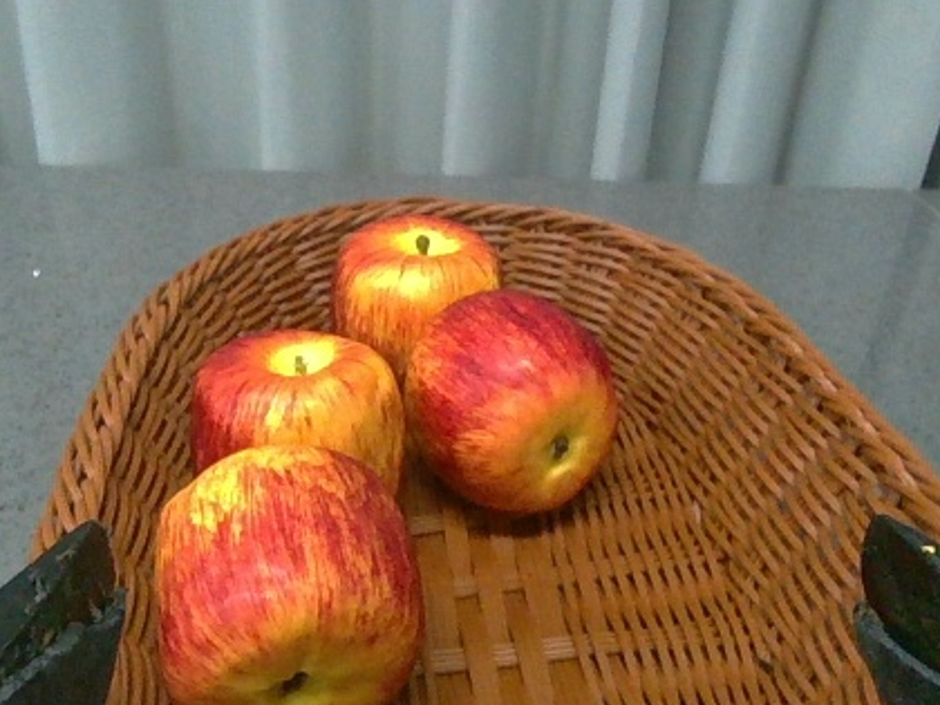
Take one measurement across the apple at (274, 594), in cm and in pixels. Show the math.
Physical size ≈ 6.3 cm
Edges: (158, 616), (418, 569)
Size in pixels = √((418 − 158)² + (616 − 569)²) = 264 px
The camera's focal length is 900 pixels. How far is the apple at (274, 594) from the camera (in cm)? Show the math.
Distance from the camera = focal length × physical size ÷ size in pixels = 900 × 6.3 ÷ 264 = 21.5 cm
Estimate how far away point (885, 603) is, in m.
0.09
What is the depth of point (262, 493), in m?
0.21
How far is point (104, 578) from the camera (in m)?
0.09
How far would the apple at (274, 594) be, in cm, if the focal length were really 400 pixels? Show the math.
Distance from the camera = focal length × physical size ÷ size in pixels = 400 × 6.3 ÷ 264 = 9.5 cm
